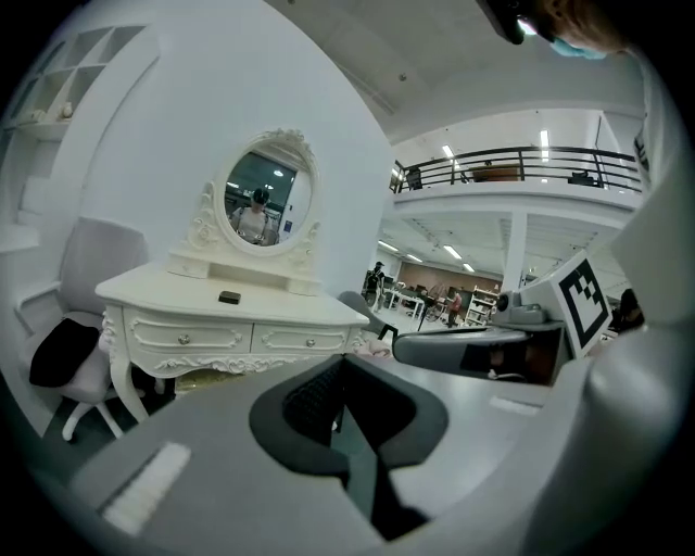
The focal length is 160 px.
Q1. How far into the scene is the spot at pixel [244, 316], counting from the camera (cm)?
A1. 44.1 cm.

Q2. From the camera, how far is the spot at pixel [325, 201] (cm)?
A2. It's 93.0 cm away.

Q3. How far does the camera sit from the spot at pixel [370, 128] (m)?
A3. Depth: 1.024 m.

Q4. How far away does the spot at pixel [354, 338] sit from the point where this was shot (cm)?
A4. That's 72.7 cm.

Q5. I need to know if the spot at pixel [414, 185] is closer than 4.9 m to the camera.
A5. Yes

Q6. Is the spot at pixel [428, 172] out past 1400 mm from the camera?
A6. Yes

